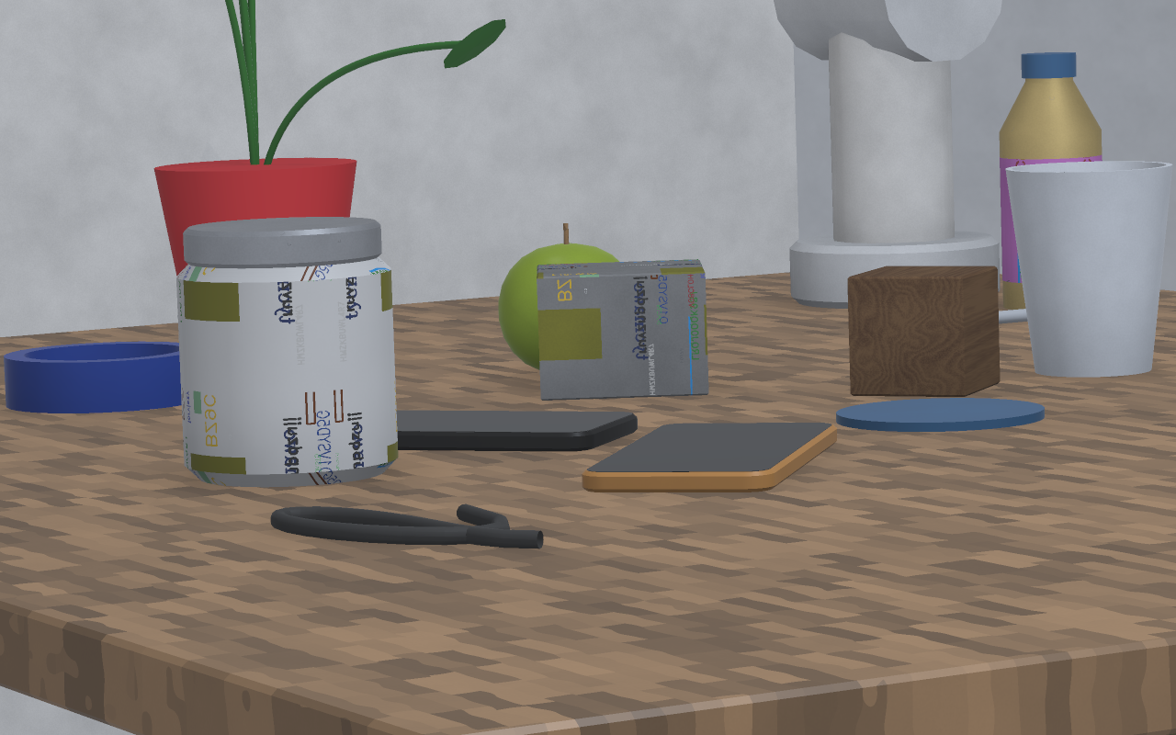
Q1. Quick check: how far is the phone at [711, 457] from the coaster at [940, 414]? Round it.
A1. ~19 centimeters

Q2. From where the camera sits, does point [220, 171] lie nearer than the coaster at [940, 414]? True or false?
A2. false

Q3. whether the cup at [1091, 262] is farther from the viewer than the phone at [711, 457]
True or false?
A3. true

Q4. What distance is point [322, 466] from the camera at? Round it.
A4. ~178 centimeters

Q5. Please report the distance between the lens and point [219, 388]. Round it.
A5. ~179 centimeters

Q6. From where the camera stands, is point [727, 43] or point [920, 60] closer?
A6. point [920, 60]

Q7. What's the distance from my viewpoint to point [770, 481]? Round it.
A7. ~173 centimeters

